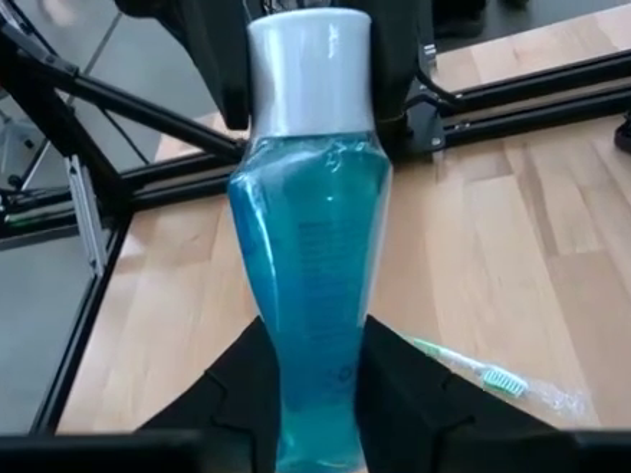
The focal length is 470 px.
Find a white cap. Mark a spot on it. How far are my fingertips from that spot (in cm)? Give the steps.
Where the fingertips would meet: at (319, 334), depth ~ 10.9 cm
White cap: at (309, 58), depth ~ 7.9 cm
Ahead = object depth - fingertip depth = 7.9 - 10.9 = -3.0 cm
Right of the fingertips ~ -0.4 cm
Down from the fingertips ~ -5.2 cm
Straight-line distance = sqrt(ahead**2 + right**2 + down**2) = sqrt((-3.0)**2 + (-0.4)**2 + (-5.2)**2) = 6.0 cm
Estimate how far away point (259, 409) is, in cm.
6.5
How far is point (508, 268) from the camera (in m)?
0.41
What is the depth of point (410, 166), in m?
0.52
